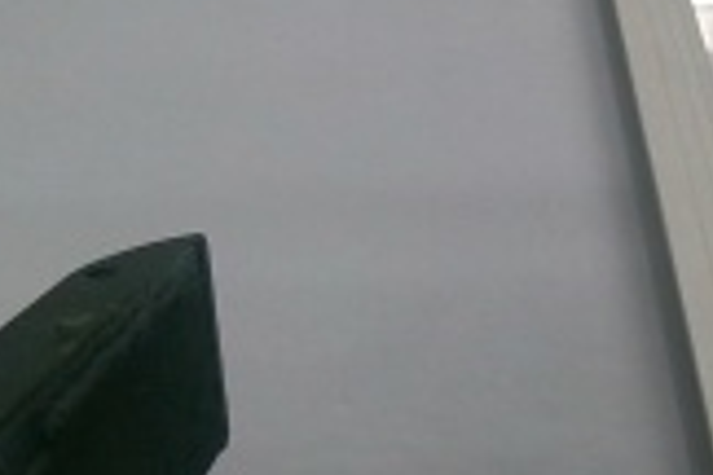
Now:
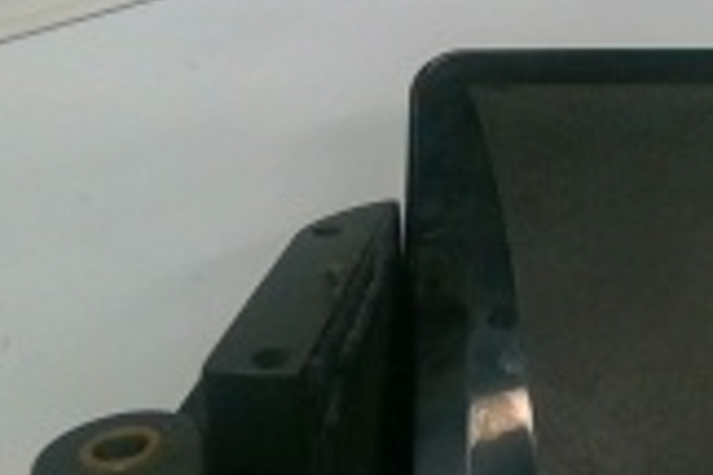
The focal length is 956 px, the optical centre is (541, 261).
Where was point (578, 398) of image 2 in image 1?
moved
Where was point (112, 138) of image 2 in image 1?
out of view
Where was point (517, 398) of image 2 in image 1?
moved
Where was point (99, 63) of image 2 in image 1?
out of view
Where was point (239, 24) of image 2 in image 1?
out of view
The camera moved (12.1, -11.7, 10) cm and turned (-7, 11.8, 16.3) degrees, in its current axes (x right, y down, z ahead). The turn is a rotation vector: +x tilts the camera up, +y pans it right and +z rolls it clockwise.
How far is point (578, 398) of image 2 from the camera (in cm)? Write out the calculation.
In image 1: it moved, so can't triangulate
Estimated depth: about 8.3 cm
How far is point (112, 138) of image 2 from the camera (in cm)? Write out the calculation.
In image 1: out of view, so can't triangulate
Estimated depth: about 13.2 cm
